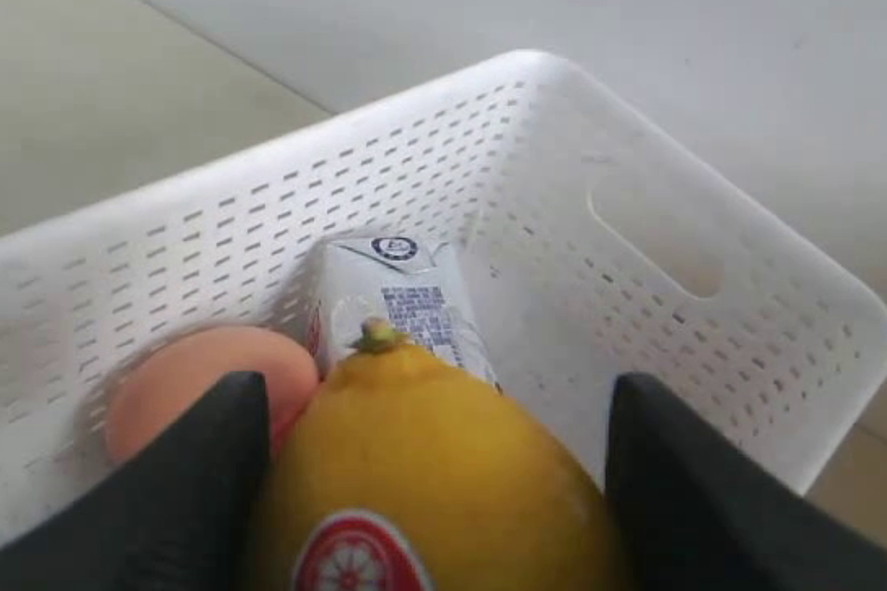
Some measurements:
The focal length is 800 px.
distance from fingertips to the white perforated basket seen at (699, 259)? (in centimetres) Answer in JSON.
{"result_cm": 16.4}
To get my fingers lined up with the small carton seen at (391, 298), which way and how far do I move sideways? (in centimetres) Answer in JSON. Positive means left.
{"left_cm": 1.3}
